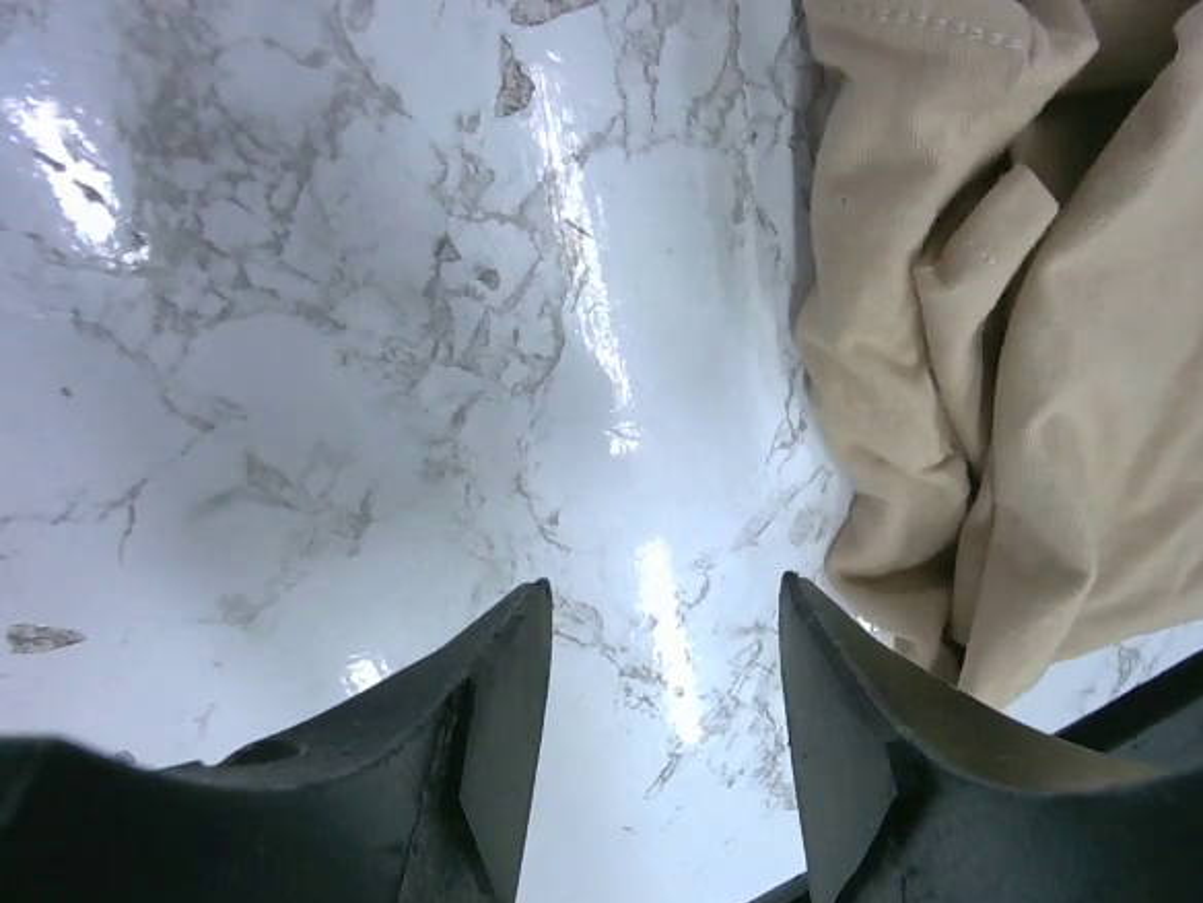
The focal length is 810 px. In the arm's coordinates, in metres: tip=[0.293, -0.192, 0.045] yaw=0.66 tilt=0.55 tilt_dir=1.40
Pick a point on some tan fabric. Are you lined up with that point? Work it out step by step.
Tan fabric: at (1068, 392)
Going straight down, the gripper lands at: (591, 501)
Offset right in the image ≈ 0.109 m
Offset up in the image ≈ 0.017 m
Image right, in the arm's axes = (cos(yaw), sin(yaw)) = (cos(0.66), sin(0.66)) = (0.790, 0.613)
Image up, in the arm's axes = (-sin(yaw), cos(yaw)) = (-0.613, 0.790)
Move = offset right × image right + offset up × image up = 0.109 × (0.790, 0.613) + 0.017 × (-0.613, 0.790) = (0.076, 0.080) m
New position = tip + move = (0.293, -0.192) + (0.076, 0.080) = (0.369, -0.112) m
Distance to move = √(0.076² + 0.080²) = 0.110 m
Lined up (within 0.02 m)? 0.110 ≥ 0.02, so no
